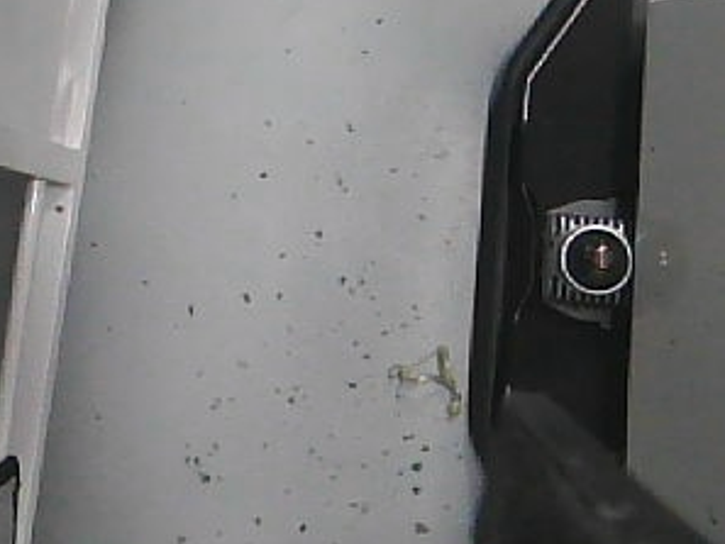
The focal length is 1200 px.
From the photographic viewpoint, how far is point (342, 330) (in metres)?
1.021

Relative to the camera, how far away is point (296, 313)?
102.1 centimetres

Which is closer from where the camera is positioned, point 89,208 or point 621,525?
point 621,525

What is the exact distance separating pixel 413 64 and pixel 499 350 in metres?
0.257

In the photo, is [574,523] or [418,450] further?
[418,450]

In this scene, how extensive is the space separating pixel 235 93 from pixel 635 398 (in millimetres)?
414

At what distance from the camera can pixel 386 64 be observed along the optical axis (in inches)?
40.22

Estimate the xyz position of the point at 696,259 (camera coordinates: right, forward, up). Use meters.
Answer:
(0.199, 0.758, 0.009)

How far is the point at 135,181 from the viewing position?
3.350 ft

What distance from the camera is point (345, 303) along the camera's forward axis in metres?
1.021

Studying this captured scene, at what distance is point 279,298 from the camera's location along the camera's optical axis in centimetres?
102.1

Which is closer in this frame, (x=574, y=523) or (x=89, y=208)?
(x=574, y=523)

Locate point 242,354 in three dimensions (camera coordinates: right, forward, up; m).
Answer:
(-0.101, 1.020, -0.070)

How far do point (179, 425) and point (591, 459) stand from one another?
0.940 metres

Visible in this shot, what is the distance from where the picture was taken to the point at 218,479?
1021 mm

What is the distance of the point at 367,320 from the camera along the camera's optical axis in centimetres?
102.2

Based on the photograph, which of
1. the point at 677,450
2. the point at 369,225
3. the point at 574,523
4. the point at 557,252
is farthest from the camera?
the point at 369,225

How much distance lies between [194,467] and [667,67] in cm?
49.9

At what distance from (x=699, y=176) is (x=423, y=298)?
12.37 inches

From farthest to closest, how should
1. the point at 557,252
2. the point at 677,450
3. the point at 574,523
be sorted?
the point at 557,252, the point at 677,450, the point at 574,523

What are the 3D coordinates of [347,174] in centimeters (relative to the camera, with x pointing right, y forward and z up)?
(-1.2, 102.1, 8.2)

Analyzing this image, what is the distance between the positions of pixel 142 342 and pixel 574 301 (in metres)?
0.366

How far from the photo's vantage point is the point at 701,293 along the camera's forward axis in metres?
0.749
